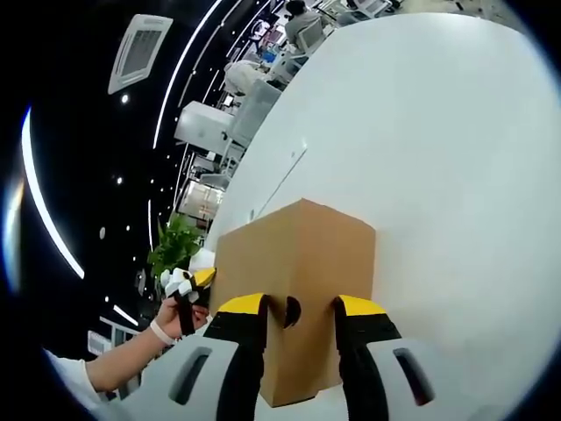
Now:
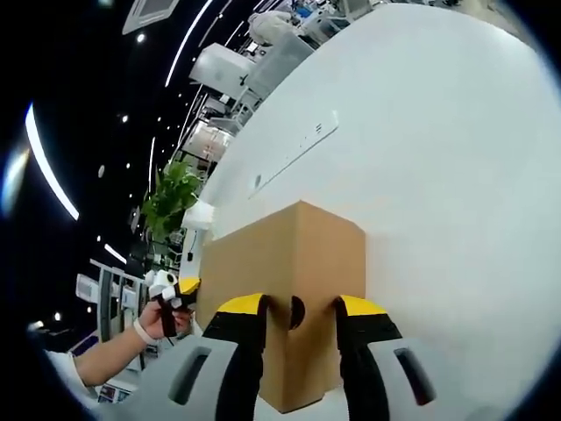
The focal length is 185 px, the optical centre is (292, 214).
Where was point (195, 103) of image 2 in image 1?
[183, 163]
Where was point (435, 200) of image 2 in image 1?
[389, 164]
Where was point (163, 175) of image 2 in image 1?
[165, 227]
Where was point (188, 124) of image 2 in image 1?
[181, 186]
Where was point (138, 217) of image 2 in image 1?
[144, 279]
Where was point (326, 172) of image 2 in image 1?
[305, 184]
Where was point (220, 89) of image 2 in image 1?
[205, 146]
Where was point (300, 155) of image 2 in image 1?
[283, 180]
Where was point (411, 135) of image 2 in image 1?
[361, 129]
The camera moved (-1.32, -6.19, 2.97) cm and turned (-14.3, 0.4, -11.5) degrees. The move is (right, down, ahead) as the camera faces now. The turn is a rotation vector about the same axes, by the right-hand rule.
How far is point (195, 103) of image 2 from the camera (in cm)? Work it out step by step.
In image 1: (183, 163)
Lens distortion: too large to triangulate
Depth by eye ≈ 436.1 cm
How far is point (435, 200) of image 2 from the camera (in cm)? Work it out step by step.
In image 1: (389, 164)
Lens distortion: too large to triangulate
Depth by eye ≈ 13.2 cm
